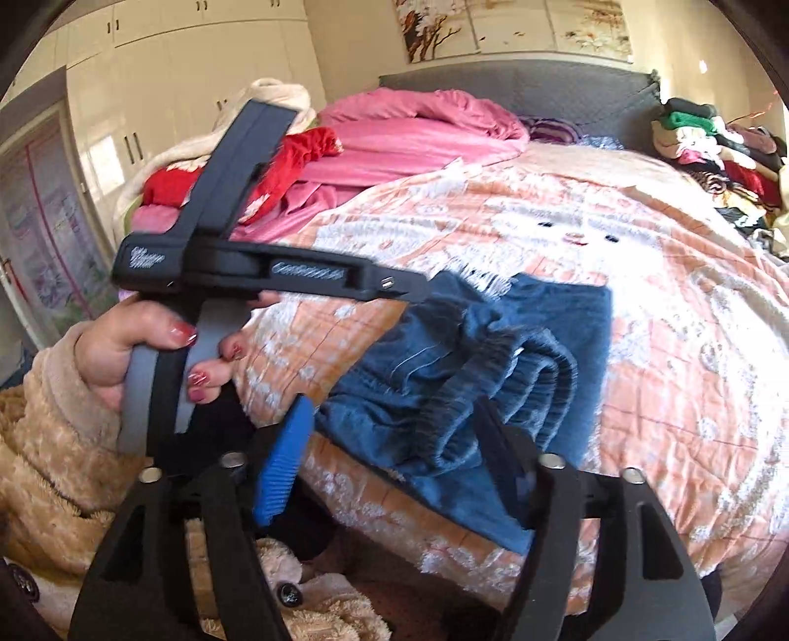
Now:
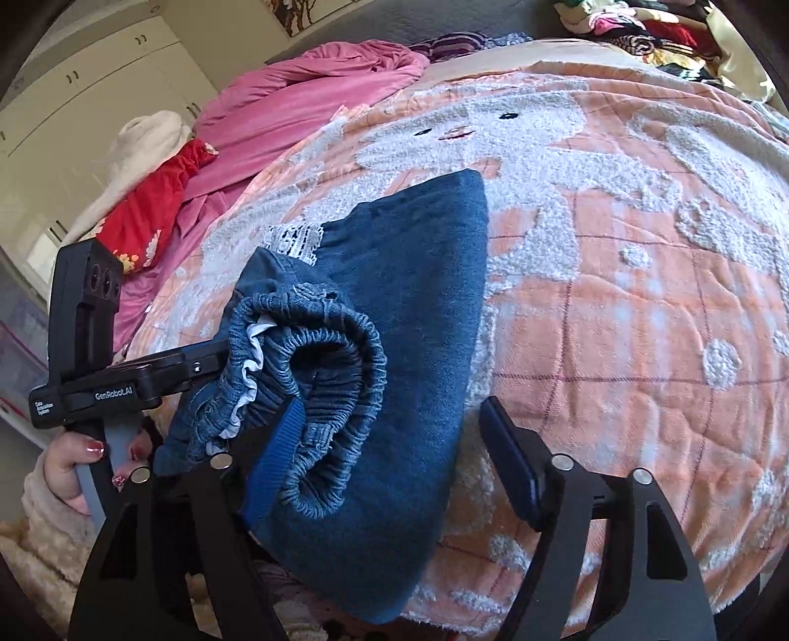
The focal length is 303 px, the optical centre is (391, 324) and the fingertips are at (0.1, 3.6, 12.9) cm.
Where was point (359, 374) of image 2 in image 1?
[553, 390]
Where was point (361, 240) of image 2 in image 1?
[535, 304]
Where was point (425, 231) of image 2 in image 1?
[584, 317]
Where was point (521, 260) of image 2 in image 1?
[622, 349]
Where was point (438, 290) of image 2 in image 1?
[590, 353]
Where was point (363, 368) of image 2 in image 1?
[557, 388]
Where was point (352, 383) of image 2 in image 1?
[548, 394]
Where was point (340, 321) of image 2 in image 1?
[561, 360]
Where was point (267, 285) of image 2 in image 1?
[490, 310]
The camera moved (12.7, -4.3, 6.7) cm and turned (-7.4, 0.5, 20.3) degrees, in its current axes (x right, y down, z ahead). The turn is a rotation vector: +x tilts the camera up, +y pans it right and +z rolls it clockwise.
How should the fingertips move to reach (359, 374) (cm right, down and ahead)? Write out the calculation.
In image 1: (553, 390)
Lens distortion: too large to triangulate
Estimated depth ≈ 12.3 cm
Right of the camera = (x - centre x) × depth / focal length = (359 - 391) × 12.3 / 303 = -1.3 cm
Down from the camera = (y - centre y) × depth / focal length = (374 - 324) × 12.3 / 303 = 2.0 cm
Offset = (right, down, depth) - fingertips = (-1.3, 2.0, 12.3) - (0.1, 3.6, 12.9) = (-1.4, -1.6, -0.6) cm
Between the fingers? maybe
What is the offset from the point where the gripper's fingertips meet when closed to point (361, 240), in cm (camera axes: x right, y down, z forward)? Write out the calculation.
In image 1: (535, 304)
Lens distortion: too large to triangulate
Estimated depth ≈ 17.5 cm
Right of the camera ≈ -1.8 cm
Down from the camera ≈ -5.0 cm
Offset = (right, down, depth) - fingertips = (-1.8, -5.0, 17.5) - (0.1, 3.6, 12.9) = (-1.9, -8.6, 4.6) cm
Between the fingers? no
